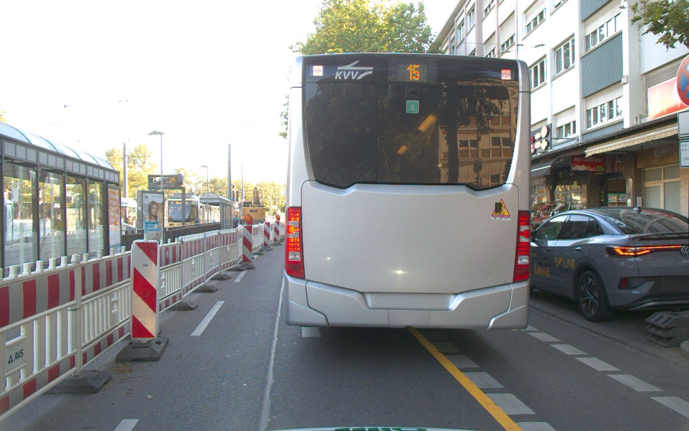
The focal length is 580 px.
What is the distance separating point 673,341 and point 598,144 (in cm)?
1138

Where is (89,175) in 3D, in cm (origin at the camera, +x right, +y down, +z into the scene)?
(-602, -80, 1337)

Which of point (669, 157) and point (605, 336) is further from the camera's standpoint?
point (669, 157)

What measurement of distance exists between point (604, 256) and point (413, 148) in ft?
13.3

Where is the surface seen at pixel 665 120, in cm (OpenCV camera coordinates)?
(745, -207, 1372)

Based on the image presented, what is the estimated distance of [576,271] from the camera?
29.6ft

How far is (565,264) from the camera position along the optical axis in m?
9.37

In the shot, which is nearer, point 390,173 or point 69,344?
point 69,344

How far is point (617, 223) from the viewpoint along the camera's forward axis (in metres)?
8.23

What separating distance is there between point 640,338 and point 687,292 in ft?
3.45

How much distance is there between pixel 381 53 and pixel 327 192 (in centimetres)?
145

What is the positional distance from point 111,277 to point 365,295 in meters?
2.70

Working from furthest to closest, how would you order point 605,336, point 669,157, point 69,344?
point 669,157 → point 605,336 → point 69,344

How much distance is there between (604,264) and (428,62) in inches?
169

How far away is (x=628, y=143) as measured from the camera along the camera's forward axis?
15465 mm

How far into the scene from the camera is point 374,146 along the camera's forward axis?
573 centimetres

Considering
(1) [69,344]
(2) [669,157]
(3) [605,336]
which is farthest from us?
(2) [669,157]

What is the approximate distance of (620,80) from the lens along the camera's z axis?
19.6m

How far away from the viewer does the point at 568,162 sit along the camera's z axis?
23266 millimetres

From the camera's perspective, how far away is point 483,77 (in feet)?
18.9

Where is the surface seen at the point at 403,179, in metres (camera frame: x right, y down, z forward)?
(0.53, -0.31, 5.70)

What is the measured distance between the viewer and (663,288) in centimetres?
769

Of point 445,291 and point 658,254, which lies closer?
point 445,291
